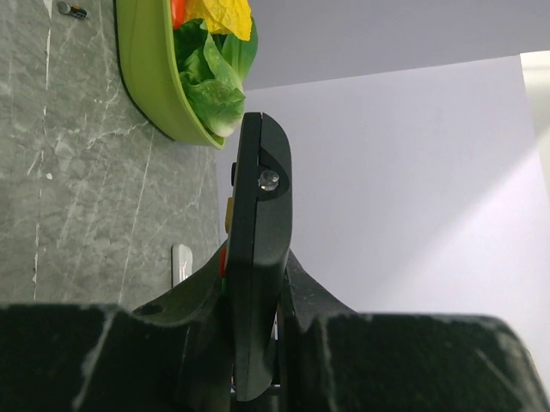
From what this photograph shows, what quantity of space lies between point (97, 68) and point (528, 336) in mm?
1031

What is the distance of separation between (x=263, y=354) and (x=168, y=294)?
1.30 inches

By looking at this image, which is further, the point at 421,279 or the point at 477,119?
the point at 477,119

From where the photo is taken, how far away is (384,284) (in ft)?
2.761

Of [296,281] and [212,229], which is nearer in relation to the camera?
[296,281]

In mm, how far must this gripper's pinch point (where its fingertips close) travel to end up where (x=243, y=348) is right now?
61

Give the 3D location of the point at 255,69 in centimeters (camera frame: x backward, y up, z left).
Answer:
(-91.0, 37.6, 4.9)

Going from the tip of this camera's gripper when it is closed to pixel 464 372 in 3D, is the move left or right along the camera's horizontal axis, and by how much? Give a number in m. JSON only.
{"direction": "right", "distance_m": 0.023}

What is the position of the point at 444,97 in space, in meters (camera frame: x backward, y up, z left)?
(-0.927, 0.308, -0.475)

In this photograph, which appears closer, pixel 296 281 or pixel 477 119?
pixel 296 281

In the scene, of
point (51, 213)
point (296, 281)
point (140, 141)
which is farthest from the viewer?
point (140, 141)

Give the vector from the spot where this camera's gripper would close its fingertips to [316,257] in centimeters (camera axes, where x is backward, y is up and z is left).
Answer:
(-71.6, -10.8, -11.6)

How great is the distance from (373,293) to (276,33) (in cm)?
67.4

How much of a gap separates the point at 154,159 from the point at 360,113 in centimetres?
64.1

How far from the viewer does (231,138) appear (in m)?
0.953

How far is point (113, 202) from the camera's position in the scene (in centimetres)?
37.2

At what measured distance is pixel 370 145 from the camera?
3.018 ft

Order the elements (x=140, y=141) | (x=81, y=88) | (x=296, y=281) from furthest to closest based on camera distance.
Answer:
(x=140, y=141), (x=81, y=88), (x=296, y=281)

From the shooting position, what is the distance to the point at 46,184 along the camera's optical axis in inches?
10.82

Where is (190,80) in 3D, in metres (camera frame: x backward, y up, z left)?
(-0.427, 0.163, 0.106)

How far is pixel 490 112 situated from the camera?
0.908m

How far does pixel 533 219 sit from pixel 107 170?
3.206 ft

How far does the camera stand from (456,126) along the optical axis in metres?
0.909

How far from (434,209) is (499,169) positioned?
0.208 meters

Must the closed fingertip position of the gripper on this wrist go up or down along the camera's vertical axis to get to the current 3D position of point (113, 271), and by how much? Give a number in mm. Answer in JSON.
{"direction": "down", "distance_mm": 50}

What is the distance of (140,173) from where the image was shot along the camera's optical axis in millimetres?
448

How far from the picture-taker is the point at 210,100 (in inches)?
17.08
